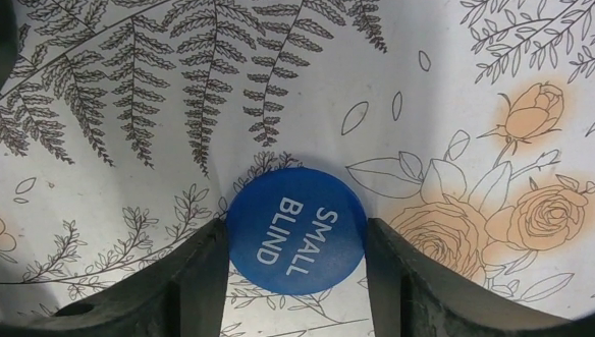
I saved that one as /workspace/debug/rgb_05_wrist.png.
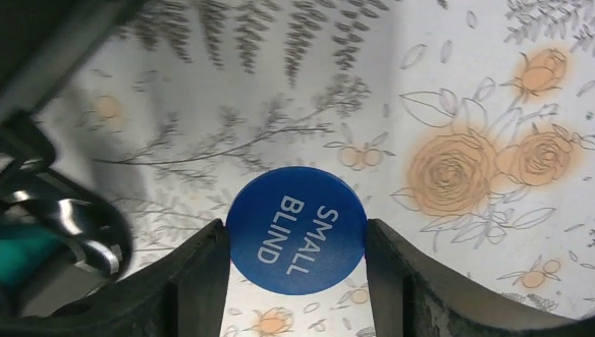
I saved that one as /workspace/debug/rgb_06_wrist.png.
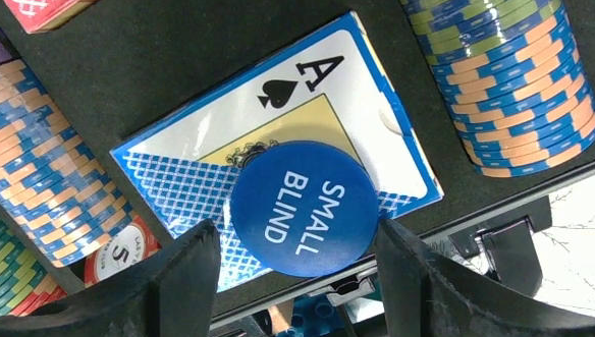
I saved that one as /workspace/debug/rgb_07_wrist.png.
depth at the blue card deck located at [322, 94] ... 5 in.
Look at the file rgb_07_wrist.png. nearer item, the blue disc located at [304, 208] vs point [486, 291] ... Point [486, 291].
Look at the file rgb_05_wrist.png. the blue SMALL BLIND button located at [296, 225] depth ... 6 in.
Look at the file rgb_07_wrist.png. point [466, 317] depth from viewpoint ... 3 in.
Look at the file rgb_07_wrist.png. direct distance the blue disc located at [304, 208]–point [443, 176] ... 2 in.
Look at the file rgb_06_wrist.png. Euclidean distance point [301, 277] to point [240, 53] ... 4 in.
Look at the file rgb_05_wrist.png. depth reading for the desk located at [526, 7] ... 5 in.
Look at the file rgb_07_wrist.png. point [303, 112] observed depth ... 5 in.
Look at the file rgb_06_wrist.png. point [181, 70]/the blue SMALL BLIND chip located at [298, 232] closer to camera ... The blue SMALL BLIND chip located at [298, 232].
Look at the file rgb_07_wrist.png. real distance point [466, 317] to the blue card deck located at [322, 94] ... 3 in.
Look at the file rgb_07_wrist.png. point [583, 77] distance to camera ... 5 in.
